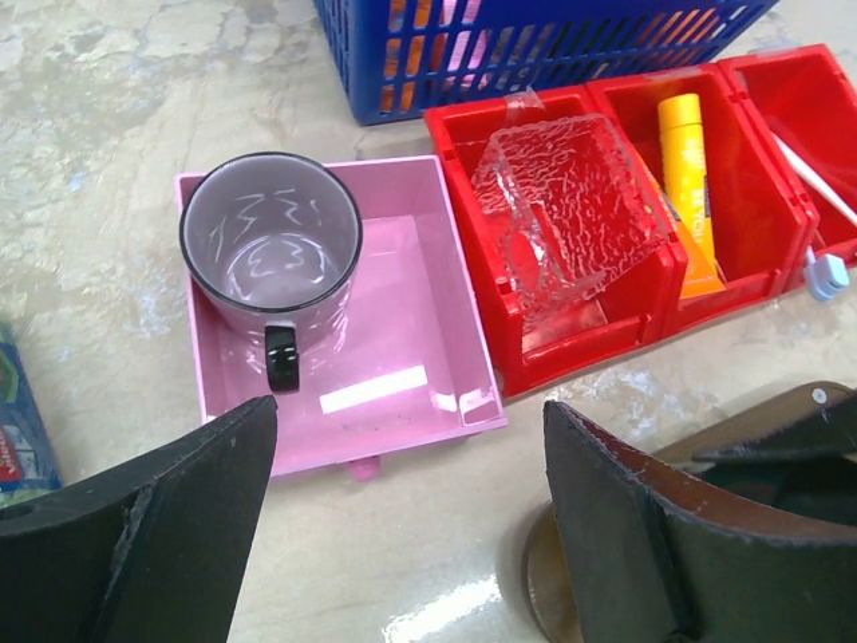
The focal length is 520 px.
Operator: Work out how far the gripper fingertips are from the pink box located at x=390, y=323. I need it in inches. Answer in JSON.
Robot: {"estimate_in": 8.1}
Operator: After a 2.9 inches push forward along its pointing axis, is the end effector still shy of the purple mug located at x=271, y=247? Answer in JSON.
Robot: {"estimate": true}
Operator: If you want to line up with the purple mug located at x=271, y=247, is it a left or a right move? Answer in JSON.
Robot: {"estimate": "left"}
